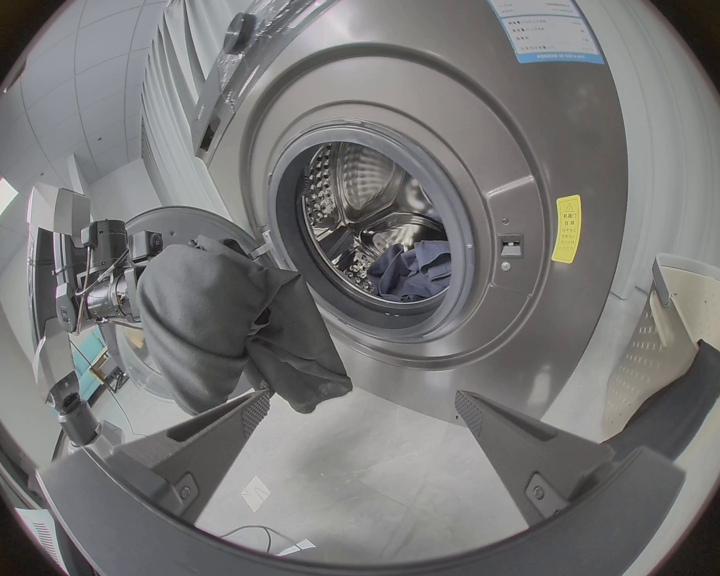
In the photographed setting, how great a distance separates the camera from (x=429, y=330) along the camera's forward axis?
0.887ft

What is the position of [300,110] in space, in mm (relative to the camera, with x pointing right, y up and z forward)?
(-65, 199, 177)

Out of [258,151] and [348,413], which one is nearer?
[258,151]

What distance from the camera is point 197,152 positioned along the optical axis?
29.9 centimetres

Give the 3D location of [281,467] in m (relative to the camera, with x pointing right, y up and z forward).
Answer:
(-0.226, -0.520, 0.438)

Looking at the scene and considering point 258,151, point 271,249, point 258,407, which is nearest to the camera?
point 258,407

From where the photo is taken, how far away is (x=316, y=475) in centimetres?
40.3

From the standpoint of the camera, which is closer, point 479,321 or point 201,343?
point 201,343

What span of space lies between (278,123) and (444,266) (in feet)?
1.23

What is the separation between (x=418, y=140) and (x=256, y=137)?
0.772 ft

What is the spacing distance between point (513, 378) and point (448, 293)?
16.6cm

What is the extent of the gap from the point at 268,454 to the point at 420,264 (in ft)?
2.30

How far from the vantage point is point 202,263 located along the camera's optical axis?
0.13 metres

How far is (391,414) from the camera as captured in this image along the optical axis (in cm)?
49.9

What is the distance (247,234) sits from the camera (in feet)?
1.17

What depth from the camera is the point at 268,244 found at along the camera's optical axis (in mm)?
373

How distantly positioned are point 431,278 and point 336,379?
0.28 metres

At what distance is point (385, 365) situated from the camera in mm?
402

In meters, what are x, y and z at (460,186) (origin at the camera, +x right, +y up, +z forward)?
(0.083, 0.084, 0.148)

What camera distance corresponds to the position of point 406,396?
442 millimetres

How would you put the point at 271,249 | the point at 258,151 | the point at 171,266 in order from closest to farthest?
the point at 171,266
the point at 258,151
the point at 271,249

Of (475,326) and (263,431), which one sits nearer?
(475,326)

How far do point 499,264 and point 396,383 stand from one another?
358 mm
